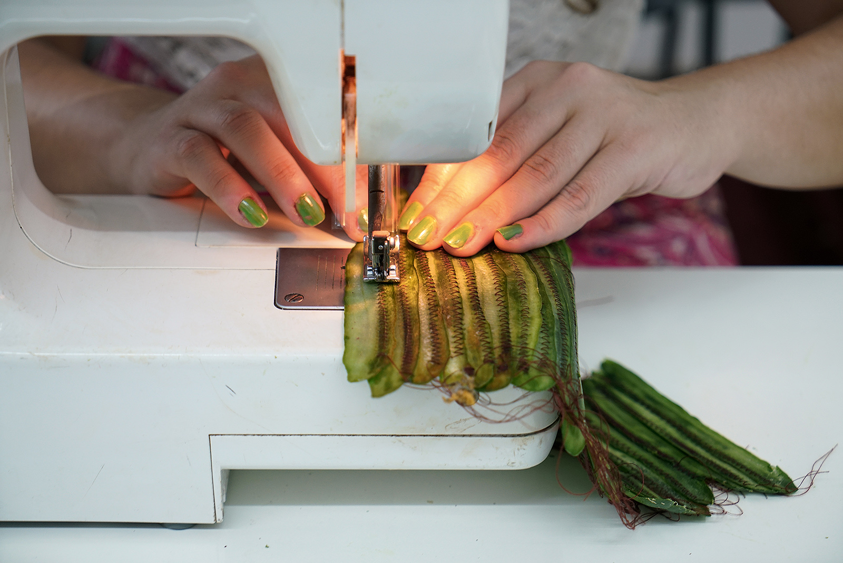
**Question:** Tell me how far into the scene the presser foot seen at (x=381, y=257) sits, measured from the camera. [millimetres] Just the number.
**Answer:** 412

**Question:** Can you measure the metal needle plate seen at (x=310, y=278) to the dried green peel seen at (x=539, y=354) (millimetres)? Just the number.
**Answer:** 104

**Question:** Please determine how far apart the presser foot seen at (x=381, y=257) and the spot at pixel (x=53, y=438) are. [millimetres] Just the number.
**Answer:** 151

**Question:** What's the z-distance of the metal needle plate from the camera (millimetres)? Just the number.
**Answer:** 423

